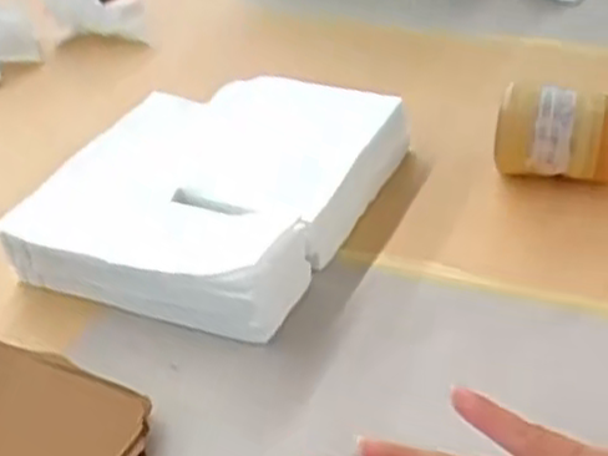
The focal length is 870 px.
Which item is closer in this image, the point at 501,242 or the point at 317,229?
the point at 317,229

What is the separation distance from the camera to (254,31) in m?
0.967

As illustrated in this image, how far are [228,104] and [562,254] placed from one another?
0.265 metres

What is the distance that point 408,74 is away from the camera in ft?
2.811

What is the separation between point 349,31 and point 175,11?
28.5 centimetres

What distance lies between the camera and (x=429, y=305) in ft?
1.661

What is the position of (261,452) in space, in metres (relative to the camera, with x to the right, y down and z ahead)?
(-0.021, 0.109, 0.420)

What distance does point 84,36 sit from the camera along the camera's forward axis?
82.0 cm

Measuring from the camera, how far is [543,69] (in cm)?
78.3

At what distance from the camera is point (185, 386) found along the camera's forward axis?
45.6 cm

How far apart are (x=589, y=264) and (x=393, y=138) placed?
17.1 cm

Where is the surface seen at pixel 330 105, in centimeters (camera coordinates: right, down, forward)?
(1.9, -8.6, 60.5)

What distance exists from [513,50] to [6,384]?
0.522m

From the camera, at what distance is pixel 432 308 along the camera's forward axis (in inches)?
19.95

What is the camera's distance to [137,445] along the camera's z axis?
1.346ft

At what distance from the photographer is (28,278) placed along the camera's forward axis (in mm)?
532

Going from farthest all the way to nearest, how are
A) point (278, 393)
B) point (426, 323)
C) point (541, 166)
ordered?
point (541, 166), point (426, 323), point (278, 393)

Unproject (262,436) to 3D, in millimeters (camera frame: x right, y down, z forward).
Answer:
(-20, 103, 427)

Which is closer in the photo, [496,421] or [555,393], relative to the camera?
[496,421]

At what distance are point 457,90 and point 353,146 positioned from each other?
11.91 inches

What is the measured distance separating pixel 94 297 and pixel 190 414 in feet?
0.369

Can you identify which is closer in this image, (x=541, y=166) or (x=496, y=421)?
(x=496, y=421)

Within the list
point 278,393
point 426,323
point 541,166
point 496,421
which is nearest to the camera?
point 496,421
